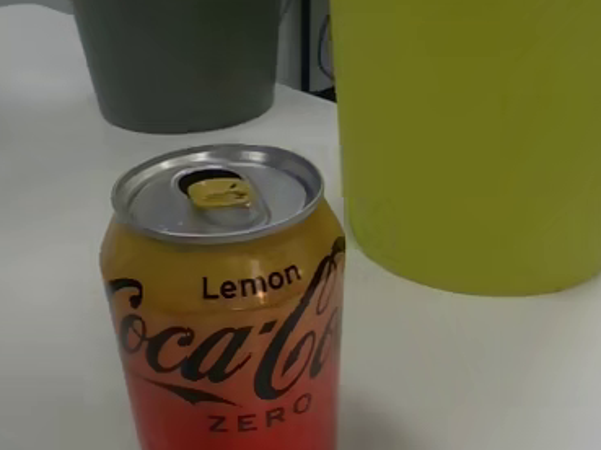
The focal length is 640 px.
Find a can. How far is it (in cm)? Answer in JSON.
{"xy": [223, 351], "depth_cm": 16.0}
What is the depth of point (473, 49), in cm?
26.3
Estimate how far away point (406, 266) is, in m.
0.348
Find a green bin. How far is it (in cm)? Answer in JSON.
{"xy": [494, 25], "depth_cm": 25.2}
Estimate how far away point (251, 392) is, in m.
0.169
